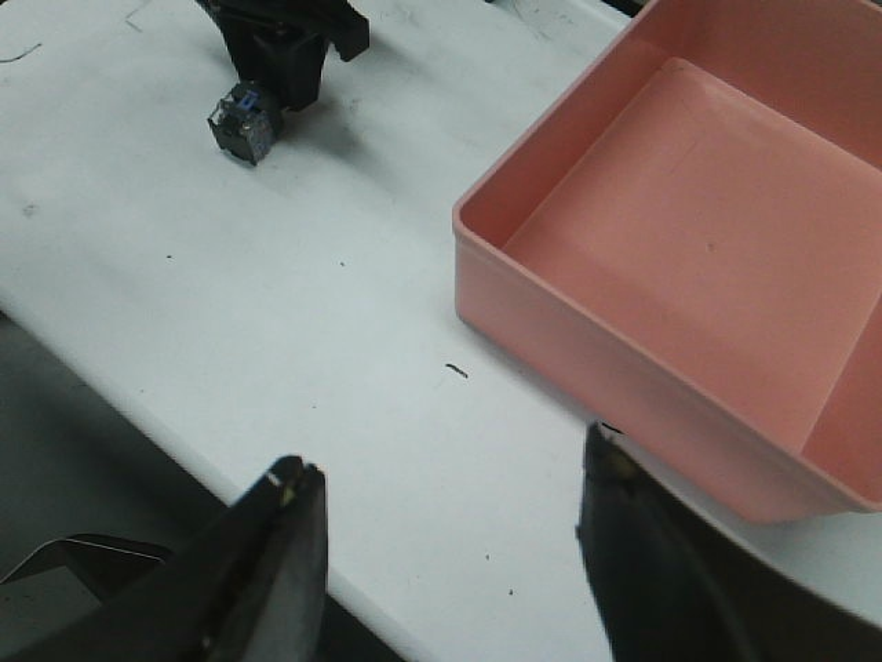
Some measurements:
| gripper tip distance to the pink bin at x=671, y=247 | 15.0 in. |
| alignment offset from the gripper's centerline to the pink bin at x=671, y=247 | Right: 6.0 in and down: 1.8 in. |
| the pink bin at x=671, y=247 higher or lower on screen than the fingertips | Higher. |
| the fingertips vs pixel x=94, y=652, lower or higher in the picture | Higher. |
